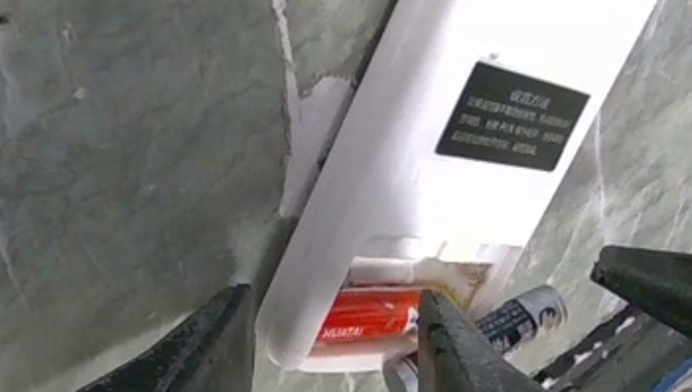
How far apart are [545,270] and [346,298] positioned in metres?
0.091

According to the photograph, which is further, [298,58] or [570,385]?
[570,385]

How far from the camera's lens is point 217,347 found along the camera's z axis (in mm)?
117

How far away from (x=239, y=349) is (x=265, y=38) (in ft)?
0.162

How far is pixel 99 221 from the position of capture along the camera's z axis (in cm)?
13.2

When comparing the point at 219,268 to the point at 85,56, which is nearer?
the point at 85,56

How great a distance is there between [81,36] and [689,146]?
18.8 cm

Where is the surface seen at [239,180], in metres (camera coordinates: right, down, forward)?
(-0.018, -0.003, 0.145)

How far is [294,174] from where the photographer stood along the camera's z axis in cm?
15.2

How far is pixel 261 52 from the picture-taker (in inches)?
5.29

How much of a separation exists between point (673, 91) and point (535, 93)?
89mm

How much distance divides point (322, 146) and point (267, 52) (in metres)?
0.024

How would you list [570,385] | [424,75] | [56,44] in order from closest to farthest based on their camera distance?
1. [56,44]
2. [424,75]
3. [570,385]

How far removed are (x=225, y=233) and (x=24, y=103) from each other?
0.045 meters

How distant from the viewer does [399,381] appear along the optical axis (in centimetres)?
17.6

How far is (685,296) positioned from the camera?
0.473 ft

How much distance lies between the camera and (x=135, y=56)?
4.77 inches

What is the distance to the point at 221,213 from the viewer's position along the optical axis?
0.146 meters

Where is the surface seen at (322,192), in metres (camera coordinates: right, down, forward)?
(-0.004, -0.001, 0.152)

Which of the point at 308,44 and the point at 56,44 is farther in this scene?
the point at 308,44

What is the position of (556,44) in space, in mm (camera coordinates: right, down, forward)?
(37, -27, 149)

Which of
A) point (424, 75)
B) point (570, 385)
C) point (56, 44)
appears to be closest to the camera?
point (56, 44)

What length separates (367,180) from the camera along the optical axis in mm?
143
